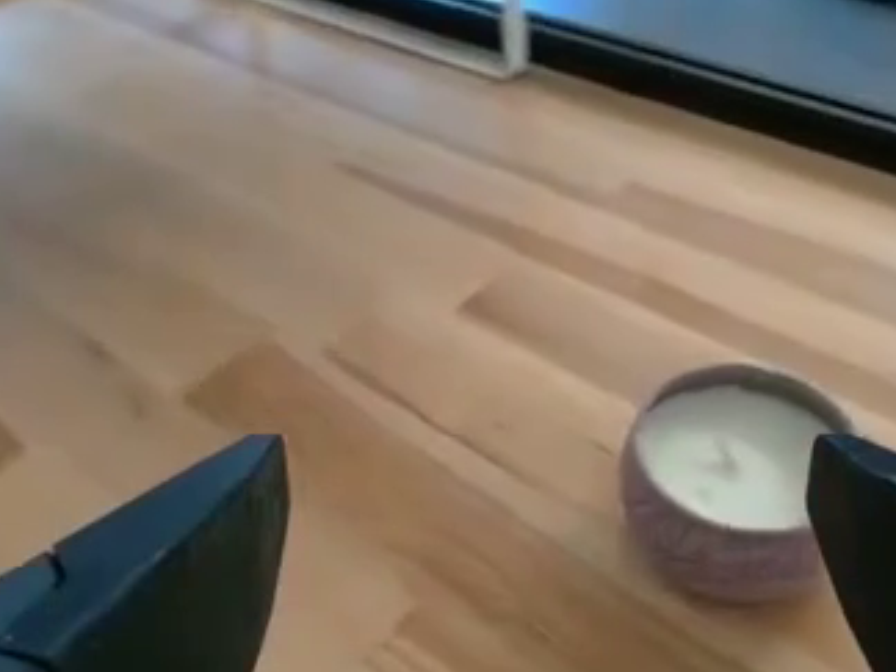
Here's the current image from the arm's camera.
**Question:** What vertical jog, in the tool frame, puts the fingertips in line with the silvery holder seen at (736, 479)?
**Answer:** 66 mm down

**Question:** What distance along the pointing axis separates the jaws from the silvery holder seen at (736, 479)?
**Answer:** 107 mm

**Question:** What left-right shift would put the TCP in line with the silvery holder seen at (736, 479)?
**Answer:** 55 mm to the right

